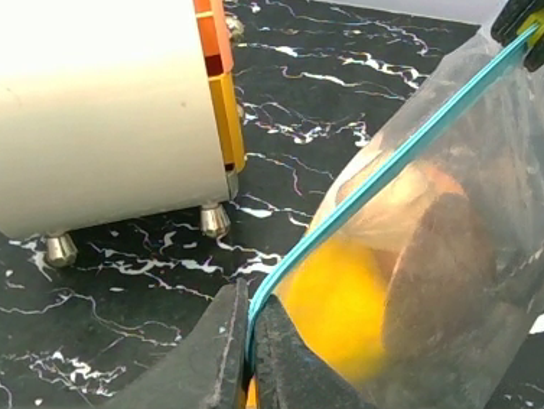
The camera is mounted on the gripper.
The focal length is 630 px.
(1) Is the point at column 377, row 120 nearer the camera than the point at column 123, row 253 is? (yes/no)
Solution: no
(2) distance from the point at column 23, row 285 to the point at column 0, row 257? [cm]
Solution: 4.1
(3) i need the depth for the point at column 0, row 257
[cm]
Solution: 51.3
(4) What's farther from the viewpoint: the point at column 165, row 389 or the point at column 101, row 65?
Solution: point at column 101, row 65
